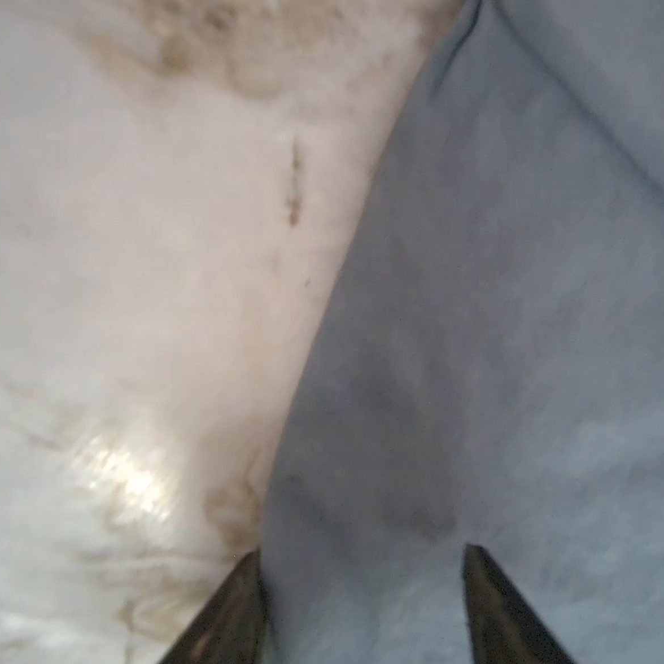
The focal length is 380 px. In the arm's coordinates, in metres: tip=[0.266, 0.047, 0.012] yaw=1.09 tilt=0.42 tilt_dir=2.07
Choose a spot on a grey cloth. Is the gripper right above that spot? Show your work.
Grey cloth: pixel (606, 384)
Where the gripper would land: (355, 557)
Offset right in the image ≈ 0.072 m
Offset up in the image ≈ 0.041 m
Image right, in the arm's axes = (cos(yaw), sin(yaw)) = (cos(1.09), sin(1.09)) = (0.462, 0.887)
Image up, in the arm's axes = (-sin(yaw), cos(yaw)) = (-0.887, 0.462)
Move = offset right · image right + offset up · image up = 0.072 · (0.462, 0.887) + 0.041 · (-0.887, 0.462) = (-0.003, 0.083) m
New position = tip + move = (0.266, 0.047) + (-0.003, 0.083) = (0.263, 0.130) m
Distance to move = √((-0.003)² + 0.083²) = 0.083 m
Lined up (within 0.02 m)? 0.083 ≥ 0.02, so no
